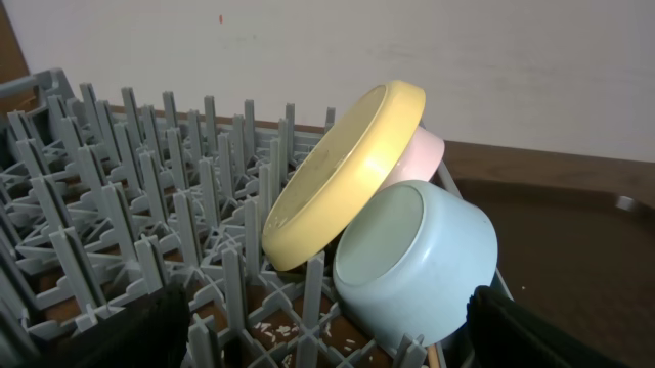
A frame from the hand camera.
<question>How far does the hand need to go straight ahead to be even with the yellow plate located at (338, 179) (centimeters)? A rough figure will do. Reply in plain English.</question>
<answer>Ignoring sideways offset, the yellow plate located at (338, 179) is ahead of the fingertips along the tool axis by 11 centimeters.</answer>
